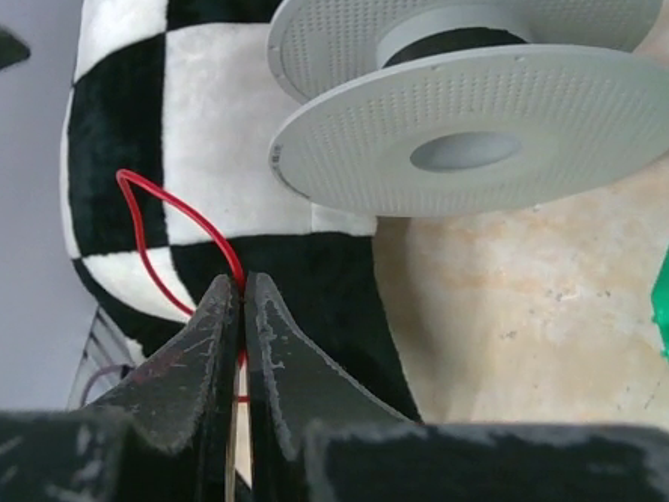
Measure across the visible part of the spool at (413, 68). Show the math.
True span ≈ 19.4 cm
Edges: (282, 84), (638, 43)
Span in pixels = √((638 − 282)² + (84 − 43)²) = 358 px
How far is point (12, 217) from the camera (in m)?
0.79
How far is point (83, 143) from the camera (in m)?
0.53
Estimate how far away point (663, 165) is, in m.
0.35
